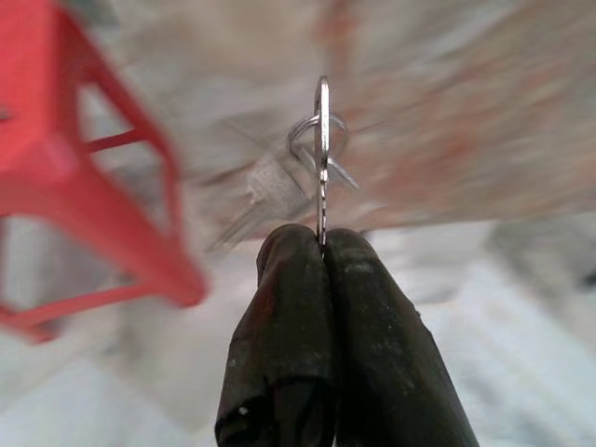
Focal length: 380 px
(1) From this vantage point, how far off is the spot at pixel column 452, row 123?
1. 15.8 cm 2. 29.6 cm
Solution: 2.
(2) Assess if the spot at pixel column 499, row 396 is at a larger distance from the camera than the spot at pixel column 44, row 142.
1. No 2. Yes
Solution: 2.
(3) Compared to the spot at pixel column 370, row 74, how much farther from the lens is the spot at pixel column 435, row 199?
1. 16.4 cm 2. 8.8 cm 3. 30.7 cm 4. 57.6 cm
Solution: 1.
